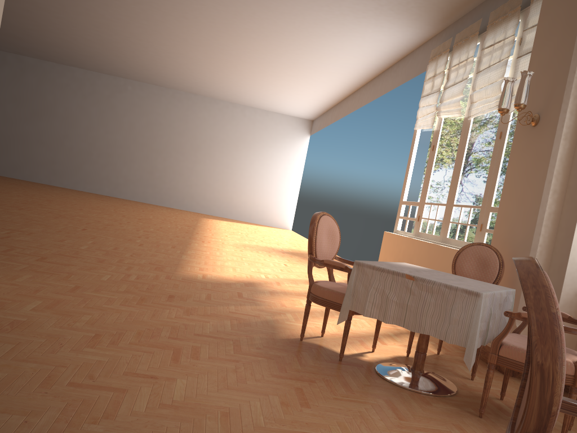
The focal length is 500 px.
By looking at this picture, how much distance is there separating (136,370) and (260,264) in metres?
4.75

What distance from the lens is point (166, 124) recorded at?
17131 millimetres

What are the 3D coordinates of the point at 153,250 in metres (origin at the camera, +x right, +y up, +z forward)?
(-1.76, -0.36, 6.50)

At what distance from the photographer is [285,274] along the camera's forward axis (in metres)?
6.71

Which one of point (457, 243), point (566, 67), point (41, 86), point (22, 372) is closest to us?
point (22, 372)

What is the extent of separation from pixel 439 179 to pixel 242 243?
4410mm

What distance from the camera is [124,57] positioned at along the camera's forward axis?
1378 centimetres

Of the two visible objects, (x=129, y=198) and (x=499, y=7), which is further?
(x=129, y=198)

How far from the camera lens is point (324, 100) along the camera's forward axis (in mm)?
14147

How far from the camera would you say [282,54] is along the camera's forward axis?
10.6m

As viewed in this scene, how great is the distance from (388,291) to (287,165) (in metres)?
15.1

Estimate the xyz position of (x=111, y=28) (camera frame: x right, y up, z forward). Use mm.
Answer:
(-3951, 4325, 11140)

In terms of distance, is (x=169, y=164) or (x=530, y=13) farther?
(x=169, y=164)

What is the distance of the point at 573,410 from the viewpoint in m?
1.20

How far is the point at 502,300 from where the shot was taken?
295 cm

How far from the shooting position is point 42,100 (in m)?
16.5

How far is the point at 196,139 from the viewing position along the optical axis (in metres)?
17.3

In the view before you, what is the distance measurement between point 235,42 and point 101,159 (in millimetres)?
8553

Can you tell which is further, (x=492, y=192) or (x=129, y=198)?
(x=129, y=198)

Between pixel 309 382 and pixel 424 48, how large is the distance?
7046mm

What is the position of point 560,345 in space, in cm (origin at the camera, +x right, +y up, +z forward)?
(47, -21, 87)

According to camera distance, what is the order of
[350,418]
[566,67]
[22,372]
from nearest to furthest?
1. [22,372]
2. [350,418]
3. [566,67]

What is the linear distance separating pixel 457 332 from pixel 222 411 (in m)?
1.31
